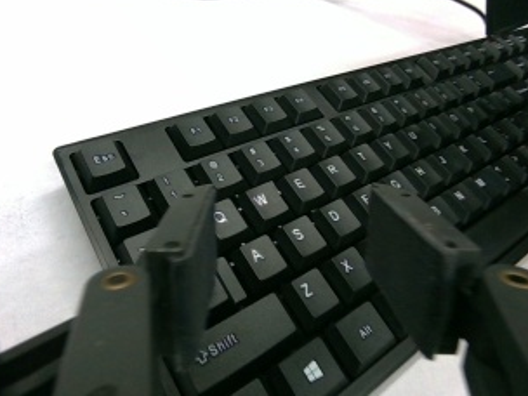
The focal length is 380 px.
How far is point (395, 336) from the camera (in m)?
0.132
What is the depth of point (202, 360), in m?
0.109
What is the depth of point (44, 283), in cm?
12.8
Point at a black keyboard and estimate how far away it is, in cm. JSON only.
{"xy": [461, 122], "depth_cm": 20.9}
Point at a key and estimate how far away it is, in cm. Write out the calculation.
Position in the image: (360, 337)
Edges: (344, 317), (374, 359)
Span in the image = √((374 − 344)² + (359 − 317)²) = 52 px
Real span ≈ 1.6 cm
Distance = focal length × real span ÷ span in the image = 380 × 1.6 ÷ 52 = 11.7 cm
